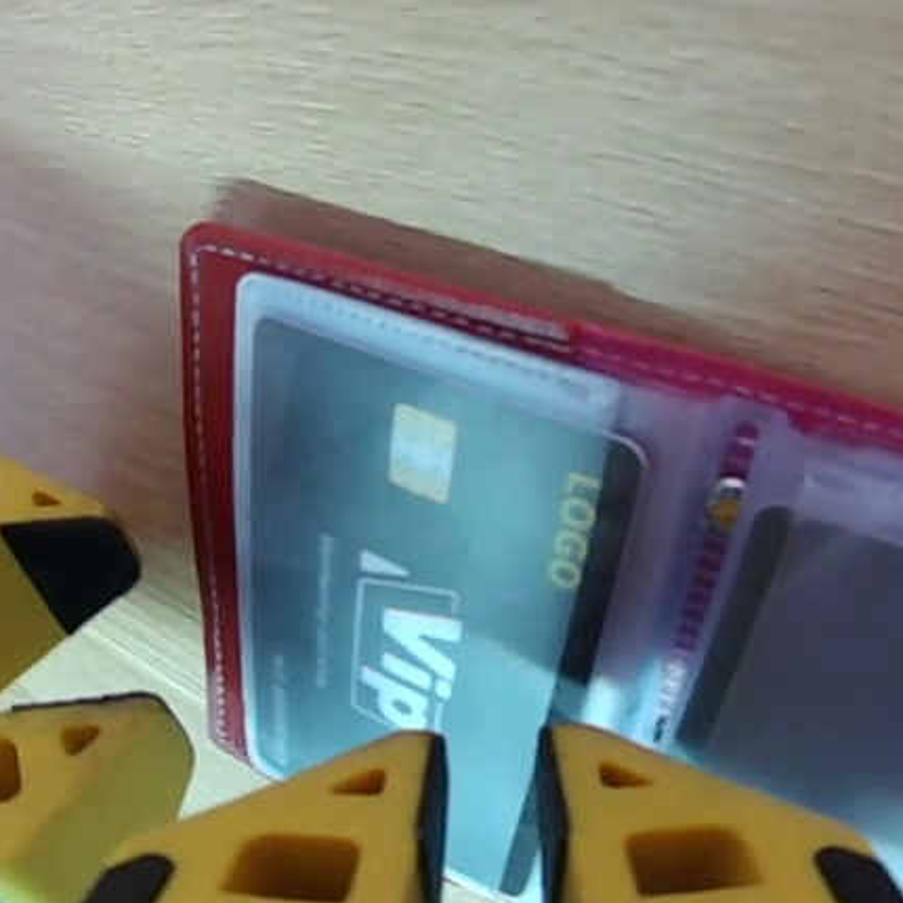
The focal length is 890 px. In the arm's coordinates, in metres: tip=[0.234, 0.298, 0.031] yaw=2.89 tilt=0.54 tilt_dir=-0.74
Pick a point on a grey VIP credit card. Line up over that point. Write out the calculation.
Grey VIP credit card: pixel (437, 530)
Where the gripper would land: (565, 686)
Gap right in the image ≈ -0.017 m
Gap up in the image ≈ 0.018 m
Image right, in the arm's axes = (cos(yaw), sin(yaw)) = (cos(2.89), sin(2.89)) = (-0.969, 0.249)
Image up, in the arm's axes = (-sin(yaw), cos(yaw)) = (-0.249, -0.969)
Move = gap right * image right + gap up * image up = -0.017 * (-0.969, 0.249) + 0.018 * (-0.249, -0.969) = (0.012, -0.022) m
New position = tip + move = (0.234, 0.298) + (0.012, -0.022) = (0.246, 0.276) m
Distance to move = sqrt(0.012^2 + (-0.022)^2) = 0.025 m
Already lined up (within 0.02 m)? 0.025 >= 0.02, so no
